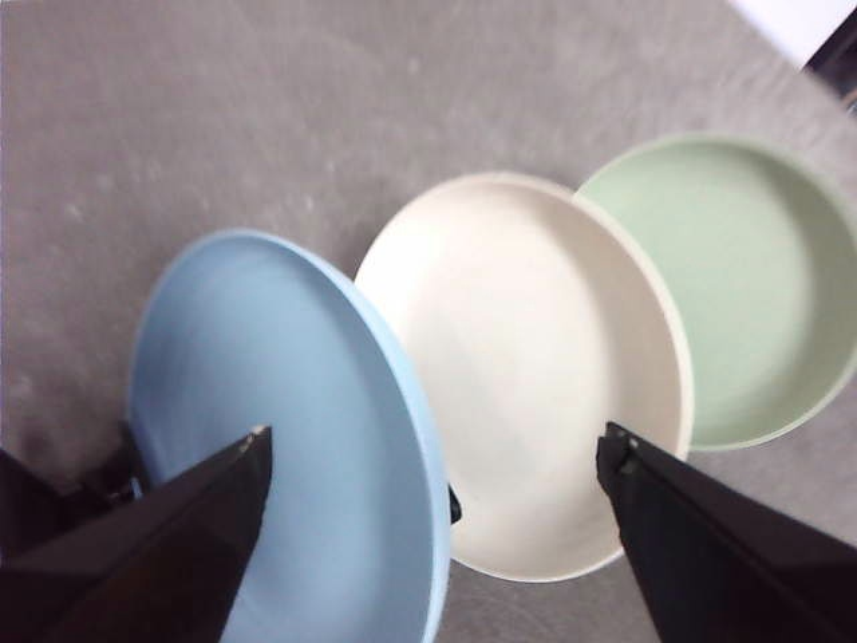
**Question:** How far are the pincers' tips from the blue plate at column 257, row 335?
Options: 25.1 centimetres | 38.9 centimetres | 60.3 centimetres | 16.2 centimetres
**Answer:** 16.2 centimetres

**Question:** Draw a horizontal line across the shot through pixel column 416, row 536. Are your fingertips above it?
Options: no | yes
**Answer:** yes

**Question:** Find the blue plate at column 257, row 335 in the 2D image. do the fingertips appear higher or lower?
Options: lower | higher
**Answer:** lower

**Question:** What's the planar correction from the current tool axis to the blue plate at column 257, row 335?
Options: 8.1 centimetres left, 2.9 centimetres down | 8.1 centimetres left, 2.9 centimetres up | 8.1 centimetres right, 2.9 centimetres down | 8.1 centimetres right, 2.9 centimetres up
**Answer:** 8.1 centimetres left, 2.9 centimetres down

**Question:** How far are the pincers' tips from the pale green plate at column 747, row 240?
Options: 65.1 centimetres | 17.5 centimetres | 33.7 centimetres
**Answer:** 33.7 centimetres

